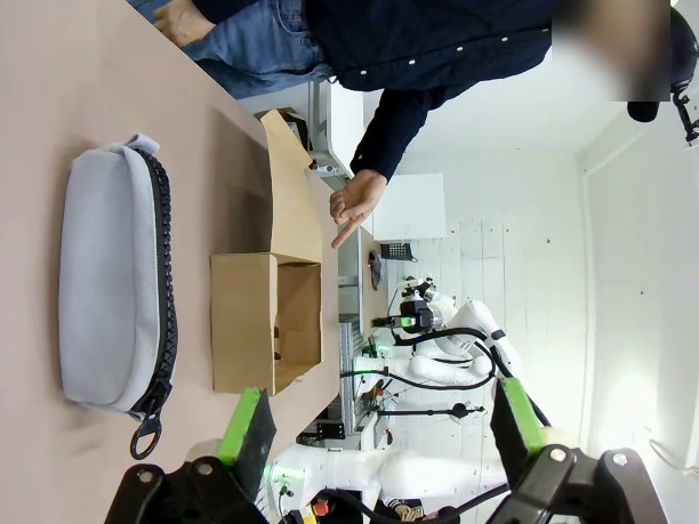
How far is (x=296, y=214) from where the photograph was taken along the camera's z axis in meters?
0.590

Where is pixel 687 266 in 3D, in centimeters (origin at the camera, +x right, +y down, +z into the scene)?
(183.8, 1.9, 172.1)

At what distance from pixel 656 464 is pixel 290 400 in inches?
95.10

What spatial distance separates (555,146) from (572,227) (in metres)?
0.709

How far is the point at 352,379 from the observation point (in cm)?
197.4

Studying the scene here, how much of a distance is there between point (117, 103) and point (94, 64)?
0.049 meters

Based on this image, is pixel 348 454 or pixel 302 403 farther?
pixel 348 454

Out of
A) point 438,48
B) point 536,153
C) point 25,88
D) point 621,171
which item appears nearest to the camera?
point 25,88

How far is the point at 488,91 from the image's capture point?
2423mm

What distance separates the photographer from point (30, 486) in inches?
8.34

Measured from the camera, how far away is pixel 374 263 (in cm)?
238.2

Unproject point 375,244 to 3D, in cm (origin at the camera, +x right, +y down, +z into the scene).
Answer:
(15.1, -10.1, 242.9)

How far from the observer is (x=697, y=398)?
1.525m

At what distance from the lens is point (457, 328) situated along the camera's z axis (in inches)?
44.48

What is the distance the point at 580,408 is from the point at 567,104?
256.4 centimetres

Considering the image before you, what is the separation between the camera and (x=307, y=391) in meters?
0.875

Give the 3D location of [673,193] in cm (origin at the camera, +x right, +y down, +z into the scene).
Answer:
(185.5, -39.9, 183.6)

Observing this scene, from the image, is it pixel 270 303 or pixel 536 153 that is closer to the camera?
pixel 270 303

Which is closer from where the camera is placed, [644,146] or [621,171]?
[644,146]

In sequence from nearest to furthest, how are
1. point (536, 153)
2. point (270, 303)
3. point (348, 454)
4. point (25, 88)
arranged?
point (25, 88) < point (270, 303) < point (348, 454) < point (536, 153)

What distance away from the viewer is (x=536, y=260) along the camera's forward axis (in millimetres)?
3241

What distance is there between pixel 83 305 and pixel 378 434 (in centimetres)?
237.1

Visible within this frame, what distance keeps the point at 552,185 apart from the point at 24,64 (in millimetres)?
3641
